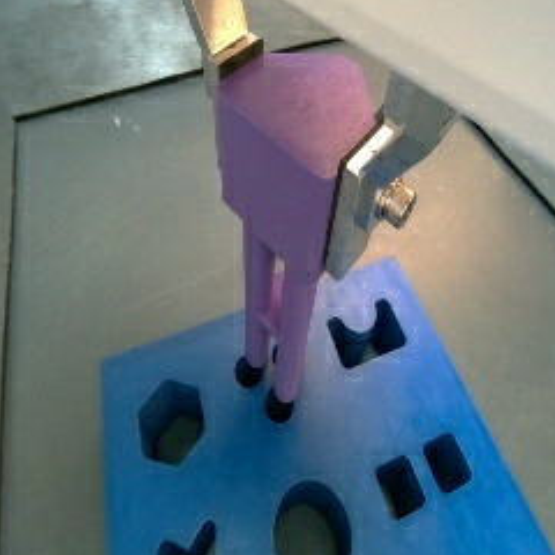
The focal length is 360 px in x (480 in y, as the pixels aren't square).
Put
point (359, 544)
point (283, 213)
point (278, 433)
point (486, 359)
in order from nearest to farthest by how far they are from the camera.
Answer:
point (283, 213) < point (359, 544) < point (278, 433) < point (486, 359)

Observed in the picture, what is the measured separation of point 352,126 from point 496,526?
0.610 feet

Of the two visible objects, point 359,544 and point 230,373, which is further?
point 230,373

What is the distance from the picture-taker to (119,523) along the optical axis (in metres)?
0.20

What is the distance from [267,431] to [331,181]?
139 mm

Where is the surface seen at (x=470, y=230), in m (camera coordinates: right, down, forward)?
(0.197, -0.036, 0.375)

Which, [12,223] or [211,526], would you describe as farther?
[12,223]

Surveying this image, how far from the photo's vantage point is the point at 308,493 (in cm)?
22.6

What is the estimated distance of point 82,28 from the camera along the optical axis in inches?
17.13

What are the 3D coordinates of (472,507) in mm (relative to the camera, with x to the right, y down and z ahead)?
(110, 98, 208)

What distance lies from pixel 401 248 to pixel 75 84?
0.42 meters

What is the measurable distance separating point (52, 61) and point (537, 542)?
0.57m

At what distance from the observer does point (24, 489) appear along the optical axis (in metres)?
0.25

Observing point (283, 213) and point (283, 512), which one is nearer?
point (283, 213)

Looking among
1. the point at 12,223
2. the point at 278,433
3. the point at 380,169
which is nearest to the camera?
the point at 380,169

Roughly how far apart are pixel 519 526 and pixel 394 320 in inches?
4.43

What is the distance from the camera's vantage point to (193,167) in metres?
0.40

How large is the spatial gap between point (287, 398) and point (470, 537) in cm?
11.3

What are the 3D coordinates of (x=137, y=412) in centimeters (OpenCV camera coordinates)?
(-8.8, 6.4, 22.5)

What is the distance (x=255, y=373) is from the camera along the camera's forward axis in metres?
0.26

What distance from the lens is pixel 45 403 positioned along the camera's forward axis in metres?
0.27

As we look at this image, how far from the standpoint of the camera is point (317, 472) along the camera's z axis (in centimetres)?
21.3

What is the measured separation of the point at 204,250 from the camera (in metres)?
0.35
